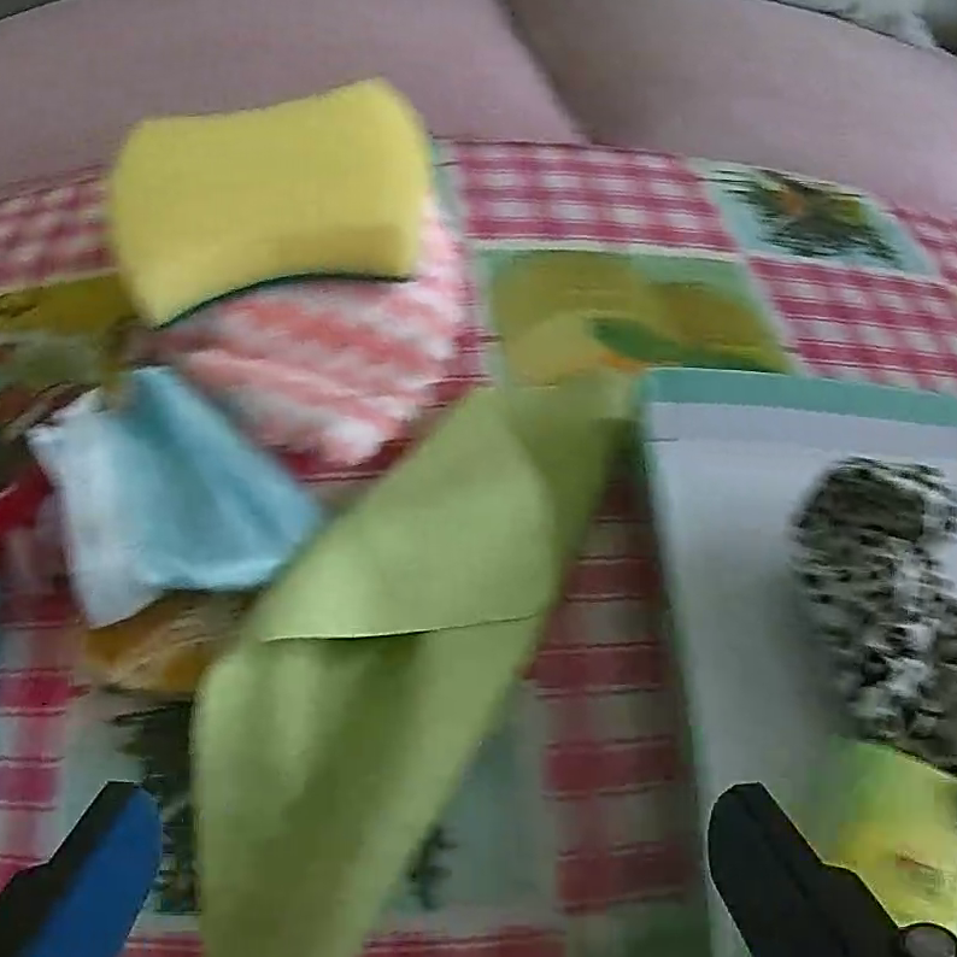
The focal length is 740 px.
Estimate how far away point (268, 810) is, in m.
0.162
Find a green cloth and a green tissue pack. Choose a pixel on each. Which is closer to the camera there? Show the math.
Green cloth: pixel (362, 655), depth ≈ 17.5 cm
Green tissue pack: pixel (916, 823), depth ≈ 13.7 cm
Comparison: 13.7 < 17.5
Closer to the camera: green tissue pack
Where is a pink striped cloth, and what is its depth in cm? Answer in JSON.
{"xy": [362, 353], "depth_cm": 21.5}
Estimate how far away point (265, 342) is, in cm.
21.5
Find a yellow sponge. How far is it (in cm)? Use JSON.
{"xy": [265, 197], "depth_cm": 18.8}
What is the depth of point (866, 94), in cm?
42.2
